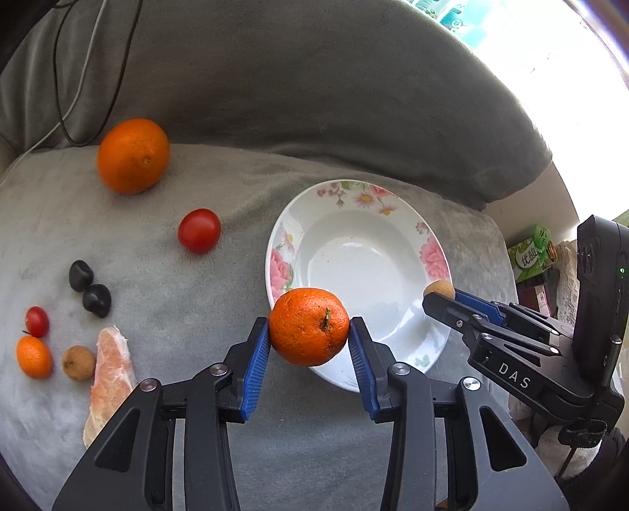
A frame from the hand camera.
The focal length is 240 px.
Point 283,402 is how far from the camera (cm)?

15.2 cm

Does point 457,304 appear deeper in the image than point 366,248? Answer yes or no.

no

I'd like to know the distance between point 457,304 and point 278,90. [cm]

23.2 cm

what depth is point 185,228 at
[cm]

15.2 cm

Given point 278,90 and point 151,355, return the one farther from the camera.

point 278,90

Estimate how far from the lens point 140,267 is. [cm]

15.0 cm

